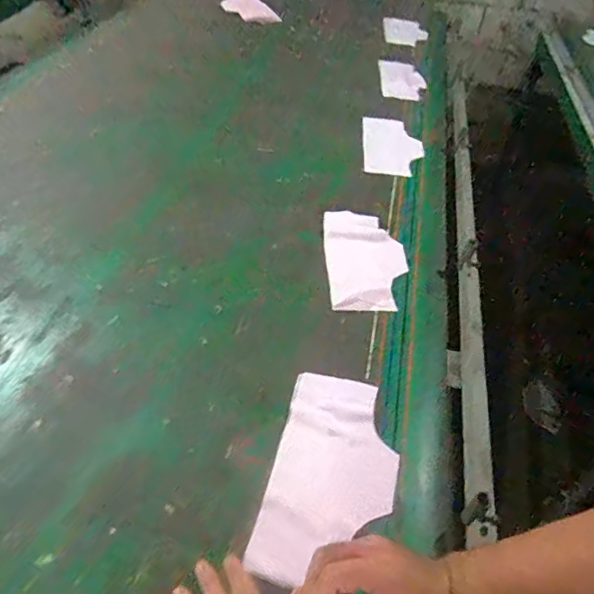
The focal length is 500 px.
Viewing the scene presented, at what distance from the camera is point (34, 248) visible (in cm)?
93.4

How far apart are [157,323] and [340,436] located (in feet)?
1.147

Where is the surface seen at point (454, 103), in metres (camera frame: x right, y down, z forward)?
(0.477, -0.577, 1.530)

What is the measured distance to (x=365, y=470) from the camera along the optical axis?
62.2 cm

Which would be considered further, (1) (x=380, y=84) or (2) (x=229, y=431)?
(1) (x=380, y=84)

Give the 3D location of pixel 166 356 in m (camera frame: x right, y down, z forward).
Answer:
(-0.195, 0.091, 0.765)

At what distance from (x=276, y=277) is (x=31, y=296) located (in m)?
0.395

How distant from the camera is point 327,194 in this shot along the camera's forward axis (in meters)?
1.160

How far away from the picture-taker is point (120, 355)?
2.504 ft

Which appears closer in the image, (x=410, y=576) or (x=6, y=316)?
(x=410, y=576)

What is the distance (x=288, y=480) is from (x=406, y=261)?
510mm

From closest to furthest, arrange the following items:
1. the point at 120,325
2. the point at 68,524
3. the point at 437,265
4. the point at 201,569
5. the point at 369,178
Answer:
the point at 201,569
the point at 68,524
the point at 120,325
the point at 437,265
the point at 369,178

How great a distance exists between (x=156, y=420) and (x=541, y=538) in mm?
481

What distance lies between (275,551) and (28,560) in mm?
266

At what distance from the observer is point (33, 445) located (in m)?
0.649

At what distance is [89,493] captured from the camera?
0.598m

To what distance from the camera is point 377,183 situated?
1.193 m

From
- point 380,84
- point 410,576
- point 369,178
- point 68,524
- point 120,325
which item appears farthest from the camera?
point 380,84

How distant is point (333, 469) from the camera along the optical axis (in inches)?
24.55

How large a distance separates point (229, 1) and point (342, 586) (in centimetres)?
224.7

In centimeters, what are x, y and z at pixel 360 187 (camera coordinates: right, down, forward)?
(14.9, -25.2, 118.5)

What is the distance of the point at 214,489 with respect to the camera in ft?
1.963

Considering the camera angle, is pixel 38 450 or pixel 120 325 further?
pixel 120 325
